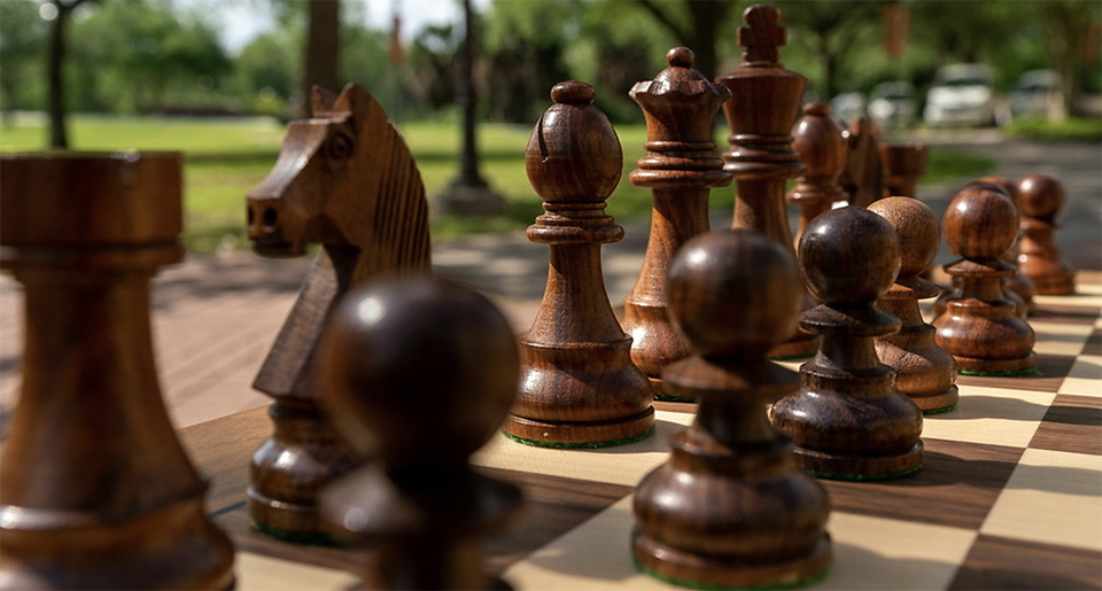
### How wide does the hand have to open to take the chess piece seen at (358, 243), in millimeters?
27 millimetres or so.

### Measure the width of the pawn's round head seen at (418, 371) from the image. Answer in millimeters.
About 23 millimetres across.

### What's the end-to-end length of the chess piece seen at (358, 243), in millimeters?
Best guess, 70 millimetres.

### Estimate the distance from the camera to the chess piece seen at (358, 243). Answer in millimeters.
It's 255 millimetres away.

### Now determine: the pawn base seen at (860, 465) or the pawn's round head seen at (418, 371), which is farther from the camera?
That's the pawn base.

### wondering how long the pawn base seen at (860, 465) is
Answer in millimeters.
21 millimetres end to end.

